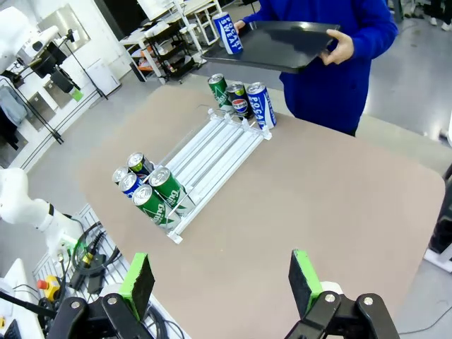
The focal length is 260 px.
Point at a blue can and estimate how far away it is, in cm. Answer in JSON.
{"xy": [131, 181], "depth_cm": 56.1}
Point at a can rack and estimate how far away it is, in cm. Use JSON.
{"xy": [214, 150], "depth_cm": 72.8}
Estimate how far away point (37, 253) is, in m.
2.19
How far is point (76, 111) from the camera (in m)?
3.75
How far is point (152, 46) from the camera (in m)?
2.69
